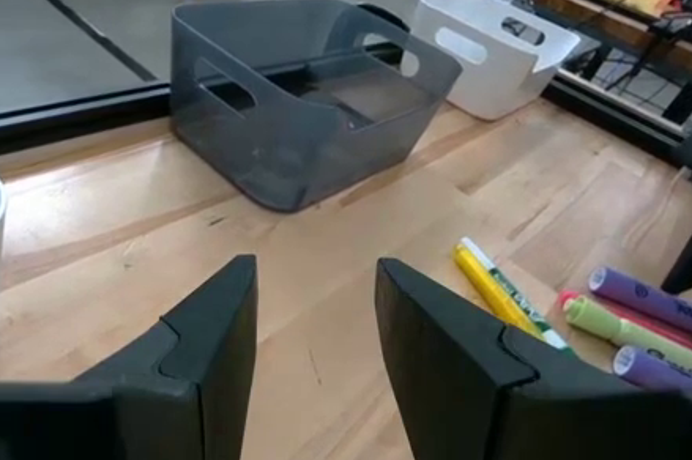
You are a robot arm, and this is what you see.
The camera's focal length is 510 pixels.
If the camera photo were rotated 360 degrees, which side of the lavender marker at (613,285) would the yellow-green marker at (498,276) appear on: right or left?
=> left
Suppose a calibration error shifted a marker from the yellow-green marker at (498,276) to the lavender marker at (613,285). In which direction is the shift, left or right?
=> right
